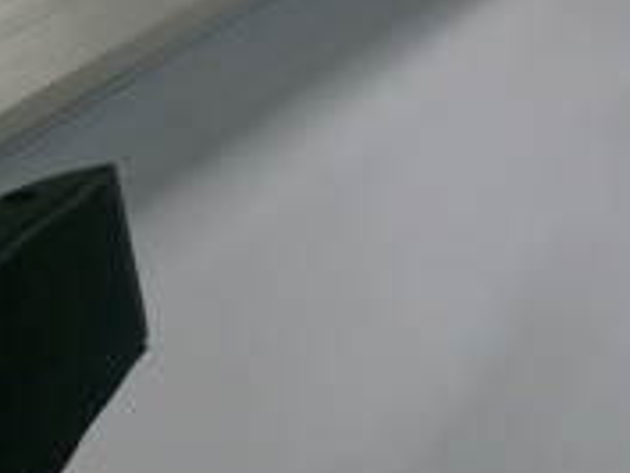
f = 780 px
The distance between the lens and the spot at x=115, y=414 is 7.1 inches.
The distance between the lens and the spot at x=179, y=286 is 7.8 inches.
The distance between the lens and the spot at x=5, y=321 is 2.9 inches.
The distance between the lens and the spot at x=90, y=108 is 9.3 inches.
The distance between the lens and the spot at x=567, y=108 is 8.8 inches.
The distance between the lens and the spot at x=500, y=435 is 6.6 inches.
